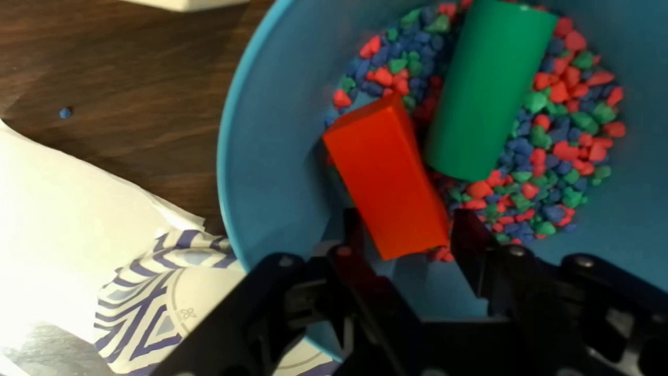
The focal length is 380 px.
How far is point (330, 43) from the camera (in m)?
0.132
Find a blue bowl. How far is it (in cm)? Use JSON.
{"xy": [250, 157], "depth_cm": 12.7}
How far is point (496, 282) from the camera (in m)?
0.119
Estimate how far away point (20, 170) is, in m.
0.197
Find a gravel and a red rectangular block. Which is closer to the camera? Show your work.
Gravel: pixel (568, 141), depth: about 16.1 cm
Red rectangular block: pixel (386, 178), depth: about 14.1 cm
Comparison: 14.1 < 16.1
Answer: red rectangular block
